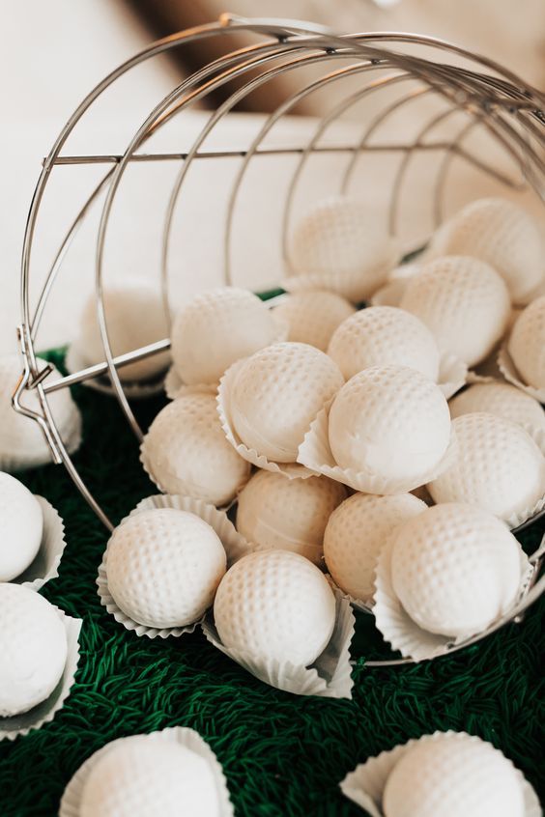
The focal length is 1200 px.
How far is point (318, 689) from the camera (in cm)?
38.5
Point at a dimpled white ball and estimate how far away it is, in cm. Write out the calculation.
Position in the image: (455, 569)
Edge pixels: (431, 508), (479, 632)
Apparent size = √((479 − 431)² + (632 − 508)²) = 133 px
True size ≈ 4.1 cm
Distance from the camera = focal length × true size / apparent size = 1200 × 4.1 / 133 = 37.0 cm
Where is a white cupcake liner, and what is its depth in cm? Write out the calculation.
Position in the image: (353, 478)
Edge pixels: (299, 447), (434, 478)
Apparent size = √((434 − 299)² + (478 − 447)²) = 139 px
True size ≈ 4.7 cm
Distance from the camera = focal length × true size / apparent size = 1200 × 4.7 / 139 = 40.6 cm
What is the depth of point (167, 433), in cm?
44.7
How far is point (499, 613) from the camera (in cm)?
37.3
